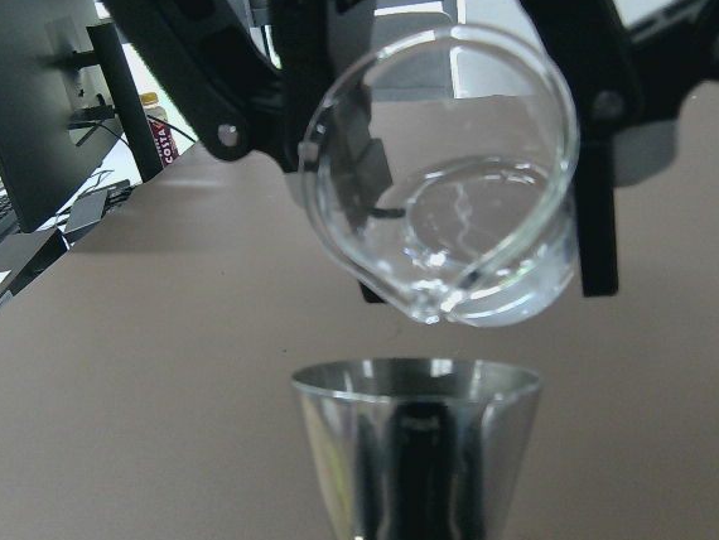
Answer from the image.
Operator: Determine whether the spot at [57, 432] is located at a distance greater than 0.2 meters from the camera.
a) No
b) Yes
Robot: b)
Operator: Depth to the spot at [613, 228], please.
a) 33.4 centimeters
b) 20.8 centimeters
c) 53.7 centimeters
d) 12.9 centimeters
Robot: d)
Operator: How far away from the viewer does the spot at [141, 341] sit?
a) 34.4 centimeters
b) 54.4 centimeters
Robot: b)
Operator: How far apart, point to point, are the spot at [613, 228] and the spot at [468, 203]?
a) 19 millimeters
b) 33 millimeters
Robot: b)
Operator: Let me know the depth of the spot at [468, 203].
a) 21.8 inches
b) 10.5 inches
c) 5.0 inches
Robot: c)
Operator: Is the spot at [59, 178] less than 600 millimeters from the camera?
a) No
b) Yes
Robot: a)
